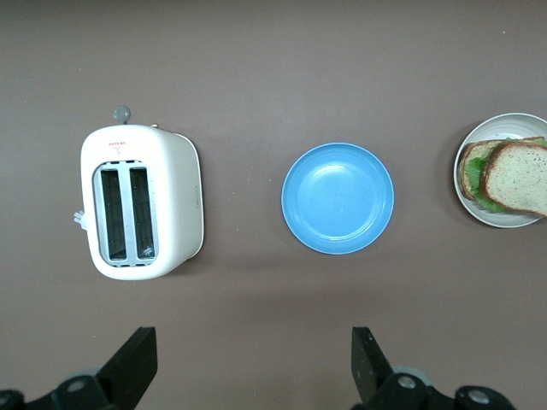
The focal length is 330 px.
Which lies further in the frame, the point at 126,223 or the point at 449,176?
the point at 449,176

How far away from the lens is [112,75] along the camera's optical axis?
60.7 cm

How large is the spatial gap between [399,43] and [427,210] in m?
0.304

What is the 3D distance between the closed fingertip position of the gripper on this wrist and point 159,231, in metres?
0.334

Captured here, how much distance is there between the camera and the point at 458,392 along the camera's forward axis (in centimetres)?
9.9

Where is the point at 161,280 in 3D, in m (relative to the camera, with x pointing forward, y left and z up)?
(0.641, 0.222, -0.140)

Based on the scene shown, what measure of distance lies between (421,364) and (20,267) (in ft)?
2.661

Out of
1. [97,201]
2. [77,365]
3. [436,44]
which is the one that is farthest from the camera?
[77,365]

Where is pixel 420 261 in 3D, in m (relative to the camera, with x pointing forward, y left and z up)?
(0.617, -0.271, -0.099)

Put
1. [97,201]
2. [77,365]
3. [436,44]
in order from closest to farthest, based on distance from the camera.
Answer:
[97,201] < [436,44] < [77,365]

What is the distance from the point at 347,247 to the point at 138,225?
35.5cm

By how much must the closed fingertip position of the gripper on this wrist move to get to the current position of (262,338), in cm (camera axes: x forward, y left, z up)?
(48.1, 1.6, -19.1)

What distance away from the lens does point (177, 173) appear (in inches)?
19.22

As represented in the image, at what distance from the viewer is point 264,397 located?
65.7 cm

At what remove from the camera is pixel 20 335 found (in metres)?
0.666

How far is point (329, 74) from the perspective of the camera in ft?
1.941

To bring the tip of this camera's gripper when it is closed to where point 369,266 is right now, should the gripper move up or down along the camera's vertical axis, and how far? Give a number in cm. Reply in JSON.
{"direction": "down", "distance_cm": 4.7}

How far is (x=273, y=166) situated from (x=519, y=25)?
49.1cm

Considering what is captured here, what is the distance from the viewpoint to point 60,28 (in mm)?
603

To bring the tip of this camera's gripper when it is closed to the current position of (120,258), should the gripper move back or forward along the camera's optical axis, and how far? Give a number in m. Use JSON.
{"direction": "forward", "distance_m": 0.317}

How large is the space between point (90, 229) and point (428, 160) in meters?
0.569

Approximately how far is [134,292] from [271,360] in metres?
0.300

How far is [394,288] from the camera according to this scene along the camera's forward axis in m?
0.624

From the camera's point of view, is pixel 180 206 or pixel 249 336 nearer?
pixel 180 206

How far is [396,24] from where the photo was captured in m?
0.579

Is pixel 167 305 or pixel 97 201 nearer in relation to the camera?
pixel 97 201

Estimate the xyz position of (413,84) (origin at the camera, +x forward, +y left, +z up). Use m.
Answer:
(0.588, -0.245, 0.221)
